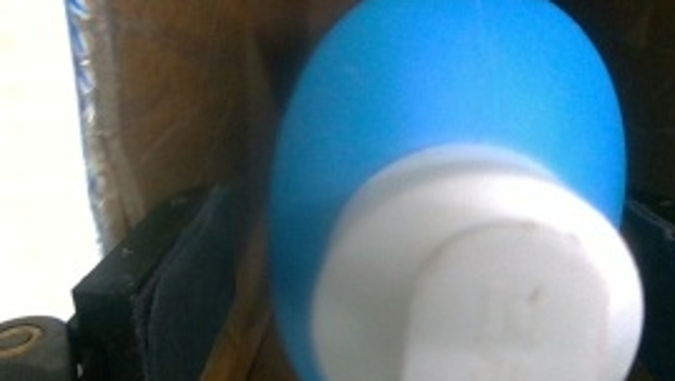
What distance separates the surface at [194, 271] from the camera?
Approx. 3.1 inches.
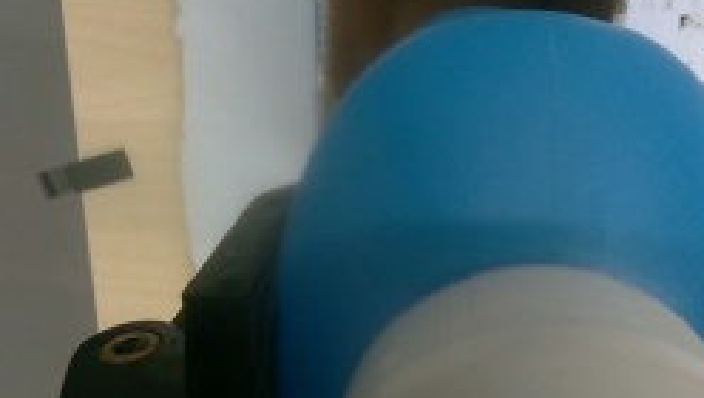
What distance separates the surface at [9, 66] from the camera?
Approx. 44.7 inches.
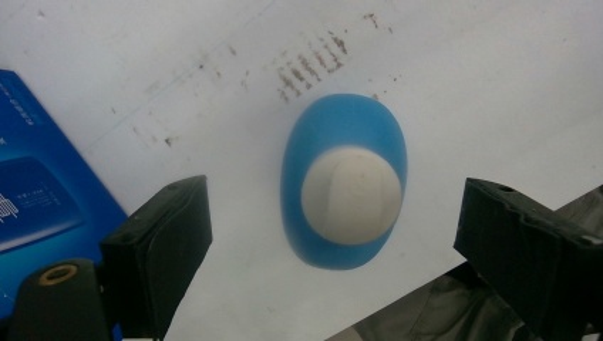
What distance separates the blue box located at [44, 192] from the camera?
Approx. 9.4 inches.
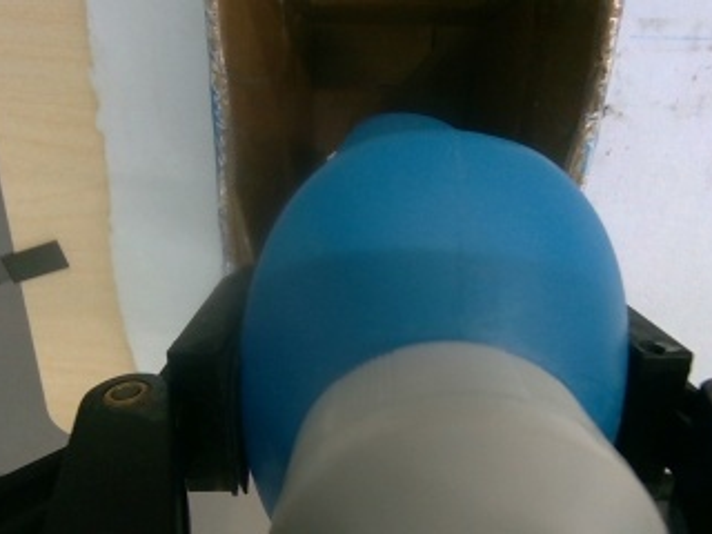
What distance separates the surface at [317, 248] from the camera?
Approx. 2.9 inches.
